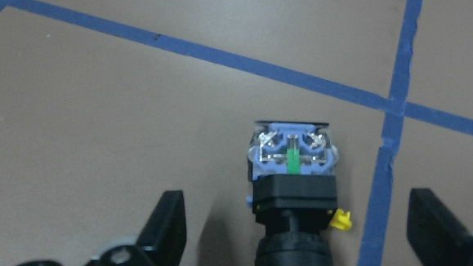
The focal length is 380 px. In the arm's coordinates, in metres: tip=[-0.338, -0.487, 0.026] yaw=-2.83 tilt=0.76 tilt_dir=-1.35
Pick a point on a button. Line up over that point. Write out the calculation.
Button: at (292, 188)
Spot straight below the gripper: (295, 201)
Gap right in the picture ≈ -0.003 m
Gap up in the picture ≈ 0.002 m
Picture right, in the arm's axes = (cos(yaw), sin(yaw)) = (cos(-2.83), sin(-2.83)) = (-0.952, -0.307)
Picture up, in the arm's axes = (-sin(yaw), cos(yaw)) = (0.307, -0.952)
Move = gap right · picture right + gap up · picture up = -0.003 · (-0.952, -0.307) + 0.002 · (0.307, -0.952) = (0.003, -0.001) m
New position = tip + move = (-0.338, -0.487) + (0.003, -0.001) = (-0.335, -0.488) m
Distance to move = √(0.003² + (-0.001)²) = 0.003 m
Lined up already (within 0.02 m)? 0.003 < 0.02, so yes
